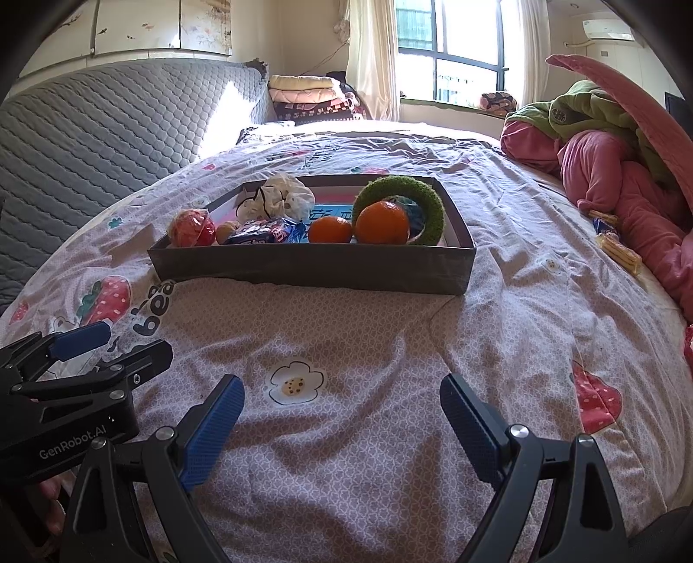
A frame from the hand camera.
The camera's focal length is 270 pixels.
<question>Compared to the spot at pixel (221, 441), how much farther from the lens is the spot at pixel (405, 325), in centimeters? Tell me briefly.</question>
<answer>The spot at pixel (405, 325) sits 8.4 centimeters further back.</answer>
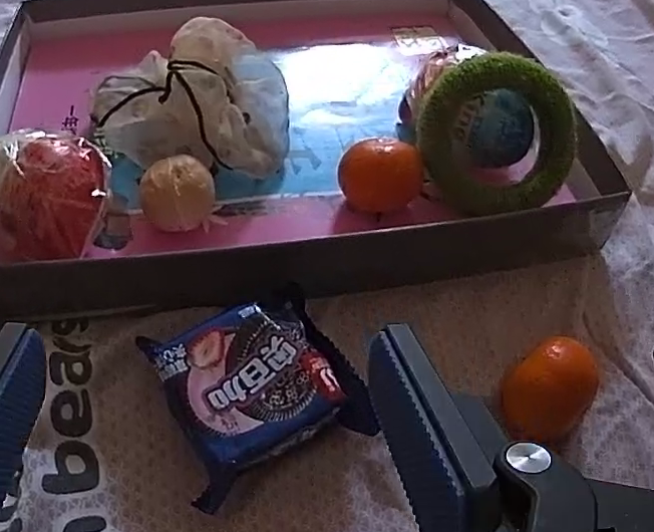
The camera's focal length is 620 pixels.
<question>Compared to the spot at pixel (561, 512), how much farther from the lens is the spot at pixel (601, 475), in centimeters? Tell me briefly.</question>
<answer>The spot at pixel (601, 475) sits 14.5 centimeters further back.</answer>
